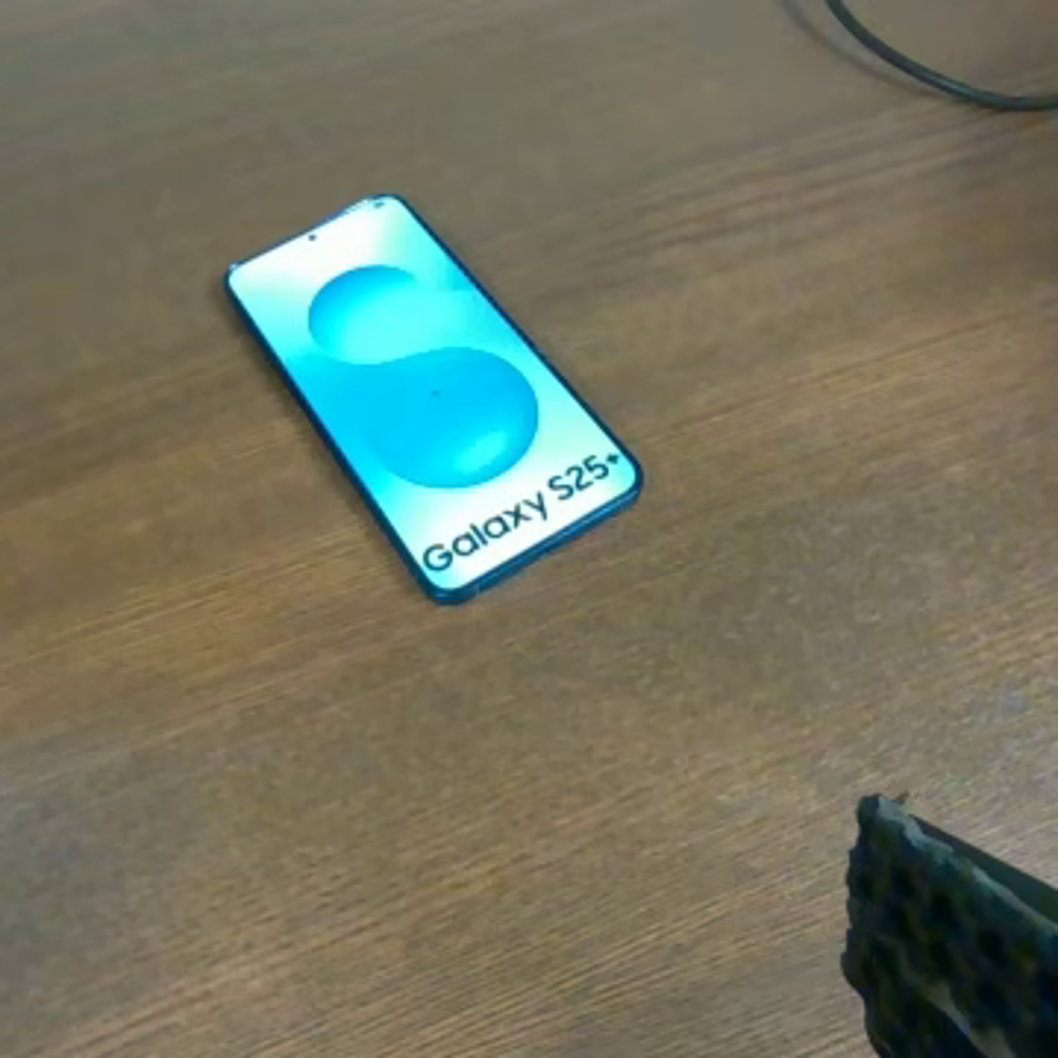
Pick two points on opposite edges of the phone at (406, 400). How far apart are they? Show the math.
True span ≈ 7.3 cm
Endpoints: (334, 448), (516, 329)
Span in pixels = √((516 − 334)² + (448 − 329)²) = 217 px
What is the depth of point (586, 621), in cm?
27.2
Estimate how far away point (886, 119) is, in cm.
37.0
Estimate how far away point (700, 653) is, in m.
0.264
